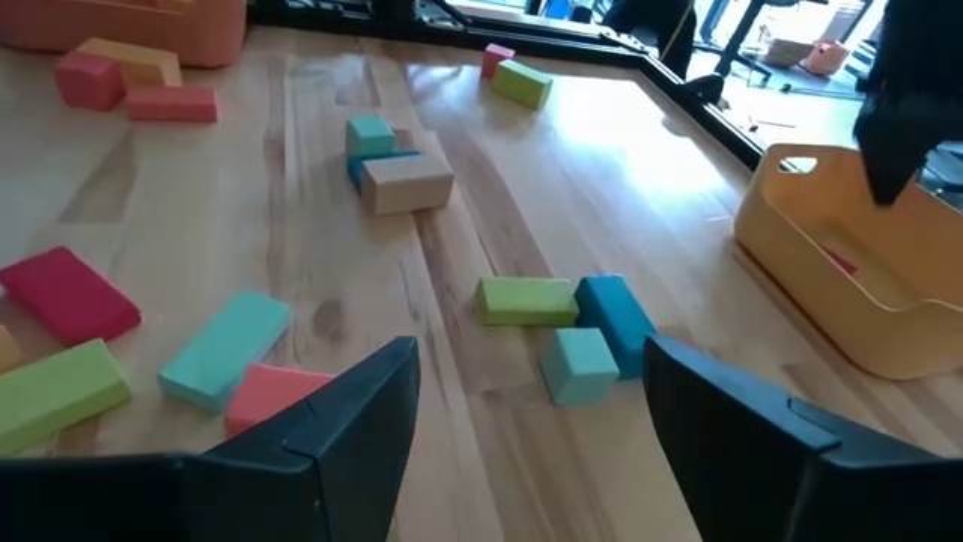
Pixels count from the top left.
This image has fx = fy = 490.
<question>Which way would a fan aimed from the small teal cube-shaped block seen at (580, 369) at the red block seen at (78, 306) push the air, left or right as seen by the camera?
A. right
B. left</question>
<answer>B.</answer>
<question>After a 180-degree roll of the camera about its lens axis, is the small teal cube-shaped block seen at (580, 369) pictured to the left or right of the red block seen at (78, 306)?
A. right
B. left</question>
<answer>B.</answer>
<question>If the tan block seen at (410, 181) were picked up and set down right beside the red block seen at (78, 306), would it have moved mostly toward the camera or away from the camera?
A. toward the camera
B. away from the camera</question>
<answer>A.</answer>
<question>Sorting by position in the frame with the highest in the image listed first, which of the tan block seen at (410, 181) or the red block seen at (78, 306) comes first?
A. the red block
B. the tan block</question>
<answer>B.</answer>
